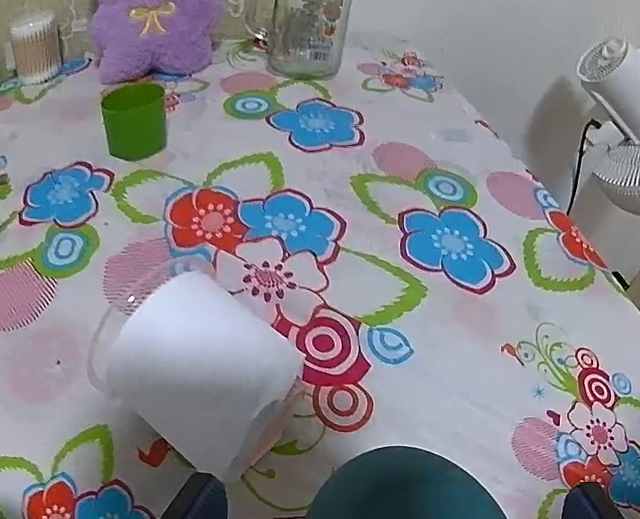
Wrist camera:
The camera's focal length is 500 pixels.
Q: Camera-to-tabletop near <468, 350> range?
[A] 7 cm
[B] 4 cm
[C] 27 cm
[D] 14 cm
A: [C]
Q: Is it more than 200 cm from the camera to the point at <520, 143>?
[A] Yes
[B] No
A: [B]
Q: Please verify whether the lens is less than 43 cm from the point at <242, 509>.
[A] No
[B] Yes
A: [B]
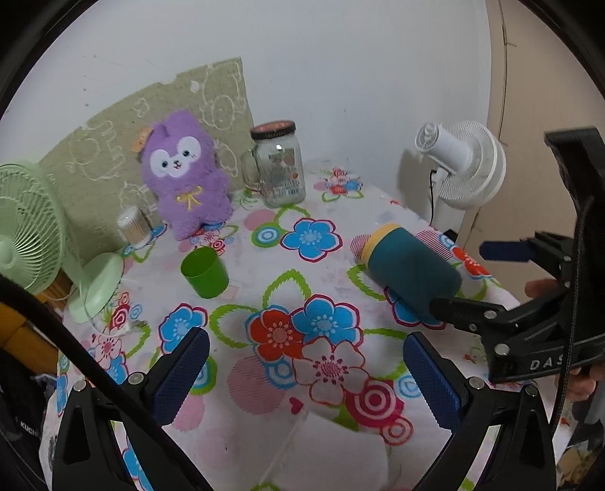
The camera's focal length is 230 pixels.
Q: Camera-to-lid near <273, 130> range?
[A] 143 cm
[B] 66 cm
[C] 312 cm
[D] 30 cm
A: [D]
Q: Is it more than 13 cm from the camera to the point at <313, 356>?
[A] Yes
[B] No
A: [A]
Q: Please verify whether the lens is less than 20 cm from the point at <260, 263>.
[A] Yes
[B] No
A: [B]
